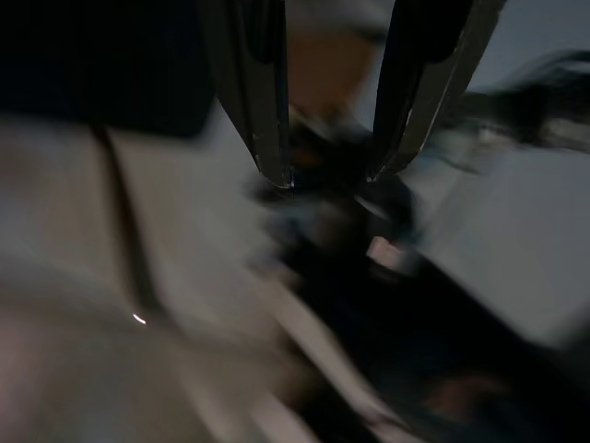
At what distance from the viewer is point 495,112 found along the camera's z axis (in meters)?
0.351

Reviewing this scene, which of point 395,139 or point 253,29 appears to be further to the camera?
point 395,139

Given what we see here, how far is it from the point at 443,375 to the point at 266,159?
3.045 ft

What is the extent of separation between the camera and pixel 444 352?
34.28 inches

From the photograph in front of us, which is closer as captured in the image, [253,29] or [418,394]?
[253,29]

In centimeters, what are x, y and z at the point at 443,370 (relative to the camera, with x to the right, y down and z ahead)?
(34.5, 33.4, 86.9)

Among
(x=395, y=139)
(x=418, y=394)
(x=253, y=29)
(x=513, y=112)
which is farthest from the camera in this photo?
(x=418, y=394)

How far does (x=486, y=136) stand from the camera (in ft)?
1.230

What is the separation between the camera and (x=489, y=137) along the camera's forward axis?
374mm

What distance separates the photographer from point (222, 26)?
0.212ft

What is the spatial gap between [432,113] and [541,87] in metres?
0.329

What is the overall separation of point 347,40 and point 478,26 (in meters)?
0.747

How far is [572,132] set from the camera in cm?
31.7

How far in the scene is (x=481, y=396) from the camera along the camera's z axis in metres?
0.867

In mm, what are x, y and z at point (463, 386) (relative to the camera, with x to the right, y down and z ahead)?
(391, 371, 869)

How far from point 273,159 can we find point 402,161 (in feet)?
0.107

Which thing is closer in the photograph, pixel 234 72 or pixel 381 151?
pixel 234 72

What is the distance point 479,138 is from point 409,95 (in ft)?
1.192

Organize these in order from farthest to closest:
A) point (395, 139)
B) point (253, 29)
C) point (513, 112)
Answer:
point (513, 112)
point (395, 139)
point (253, 29)

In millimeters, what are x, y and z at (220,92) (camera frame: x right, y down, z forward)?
(-16, -29, 77)

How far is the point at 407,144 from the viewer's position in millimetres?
87

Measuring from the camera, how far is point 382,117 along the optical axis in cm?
9.3
